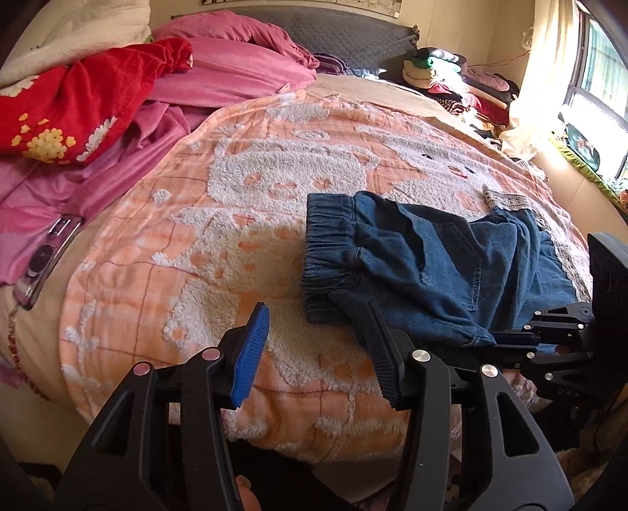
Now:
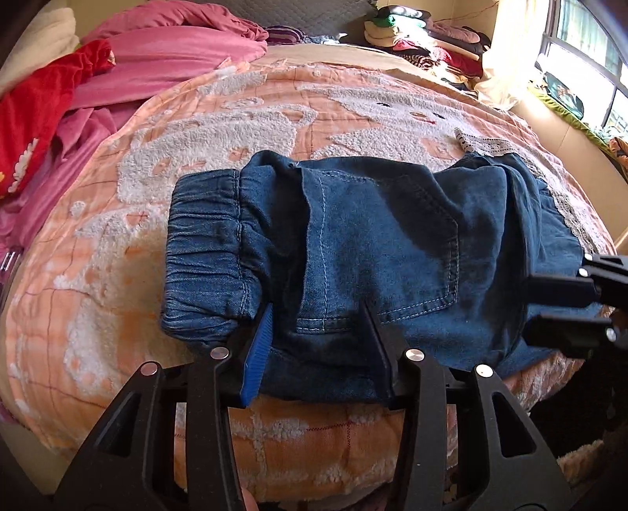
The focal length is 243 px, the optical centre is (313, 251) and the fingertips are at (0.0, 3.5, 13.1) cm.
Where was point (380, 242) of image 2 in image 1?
[436, 265]
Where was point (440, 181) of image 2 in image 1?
[474, 229]
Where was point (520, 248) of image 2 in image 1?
[516, 283]
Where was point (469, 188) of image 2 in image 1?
[492, 237]
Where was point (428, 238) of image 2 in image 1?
[462, 266]
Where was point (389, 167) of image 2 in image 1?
[441, 215]
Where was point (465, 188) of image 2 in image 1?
[489, 236]
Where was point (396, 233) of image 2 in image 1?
[444, 261]
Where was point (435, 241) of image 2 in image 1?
[465, 269]
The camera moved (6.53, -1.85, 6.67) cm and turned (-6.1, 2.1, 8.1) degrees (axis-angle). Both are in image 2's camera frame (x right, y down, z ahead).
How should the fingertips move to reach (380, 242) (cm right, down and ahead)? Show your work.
In image 1: (436, 265)
Lens distortion: too large to triangulate
Estimated depth ~ 13.6 cm
Right of the camera ~ 3.9 cm
Down from the camera ~ -0.5 cm
From the fingertips = (right, down, depth) - fingertips = (3.9, -0.5, 13.6) - (0.0, 3.5, 13.1) = (3.9, -4.0, 0.5) cm
Would closing now pinch that exact spot? no
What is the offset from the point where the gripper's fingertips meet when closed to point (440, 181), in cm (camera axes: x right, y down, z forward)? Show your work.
In image 1: (474, 229)
Lens distortion: too large to triangulate
Estimated depth ~ 15.7 cm
Right of the camera ~ 9.4 cm
Down from the camera ~ -5.2 cm
From the fingertips = (right, down, depth) - fingertips = (9.4, -5.2, 15.7) - (0.0, 3.5, 13.1) = (9.4, -8.7, 2.6) cm
Would closing now pinch that exact spot? no
